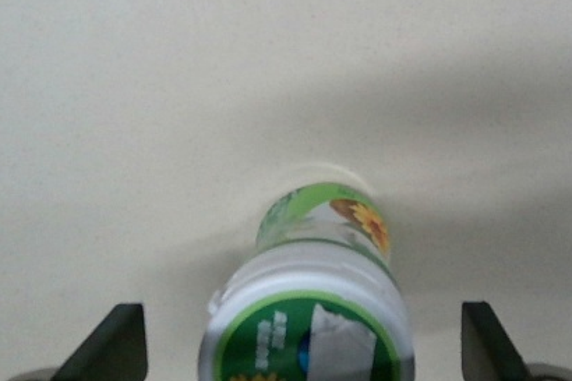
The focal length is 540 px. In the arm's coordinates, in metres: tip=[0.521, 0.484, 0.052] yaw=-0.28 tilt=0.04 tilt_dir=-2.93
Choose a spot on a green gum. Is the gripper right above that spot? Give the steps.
Green gum: pixel (309, 352)
Spot straight below the gripper: (306, 307)
Gap right in the picture ≈ 0.004 m
Gap up in the picture ≈ 0.001 m
Picture right, in the arm's axes = (cos(yaw), sin(yaw)) = (cos(-0.28), sin(-0.28)) = (0.961, -0.276)
Picture up, in the arm's axes = (-sin(yaw), cos(yaw)) = (0.276, 0.961)
Move = gap right * picture right + gap up * picture up = 0.004 * (0.961, -0.276) + 0.001 * (0.276, 0.961) = (0.004, 0.000) m
Target = tip + move = (0.521, 0.484) + (0.004, 0.000) = (0.525, 0.484) m
Length of the move = sqrt(0.004^2 + 0.000^2) = 0.004 m
Lined up (within 0.02 m)? 0.004 < 0.02, so yes
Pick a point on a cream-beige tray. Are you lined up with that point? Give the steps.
Cream-beige tray: pixel (558, 64)
Spot straight below the gripper: (306, 307)
Gap right in the picture ≈ 0.090 m
Gap up in the picture ≈ 0.066 m
Picture right, in the arm's axes = (cos(yaw), sin(yaw)) = (cos(-0.28), sin(-0.28)) = (0.961, -0.276)
Picture up, in the arm's axes = (-sin(yaw), cos(yaw)) = (0.276, 0.961)
Move = gap right * picture right + gap up * picture up = 0.090 * (0.961, -0.276) + 0.066 * (0.276, 0.961) = (0.105, 0.039) m
Target = tip + move = (0.521, 0.484) + (0.105, 0.039) = (0.626, 0.523) m
Length of the move = sqrt(0.105^2 + 0.039^2) = 0.112 m
Lined up (within 0.02 m)? 0.112 >= 0.02, so no
